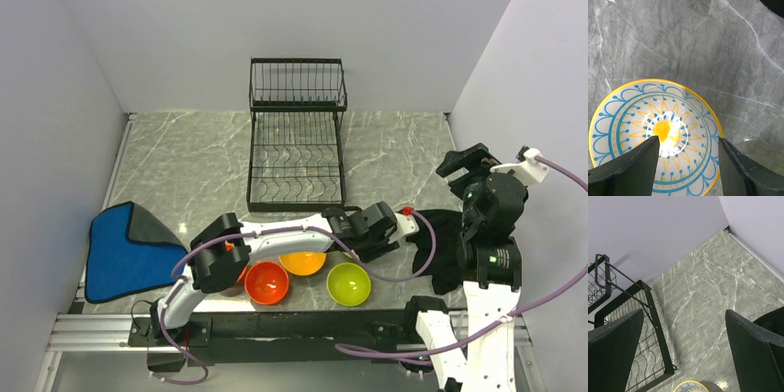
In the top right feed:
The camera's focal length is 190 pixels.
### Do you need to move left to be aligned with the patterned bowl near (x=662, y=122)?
Yep

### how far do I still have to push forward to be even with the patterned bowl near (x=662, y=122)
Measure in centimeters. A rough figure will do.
5 cm

